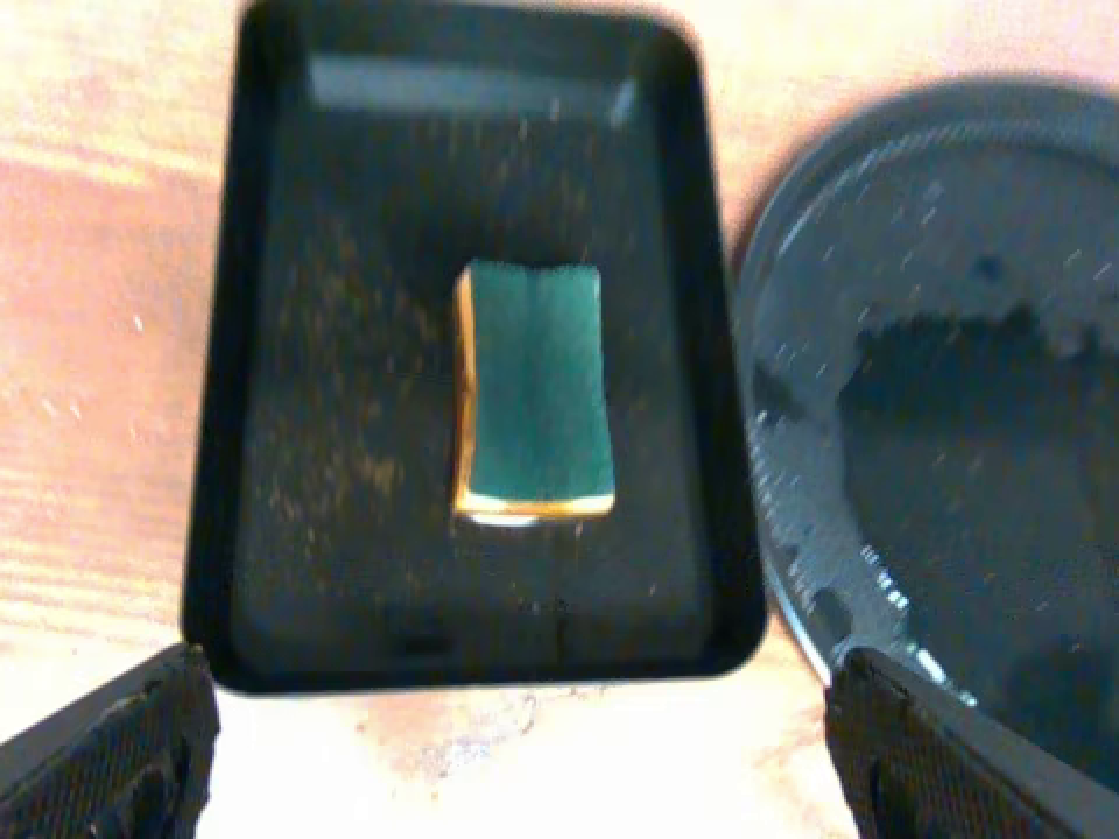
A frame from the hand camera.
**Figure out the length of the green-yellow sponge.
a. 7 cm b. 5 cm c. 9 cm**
c

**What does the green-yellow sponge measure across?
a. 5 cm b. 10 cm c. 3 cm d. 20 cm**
a

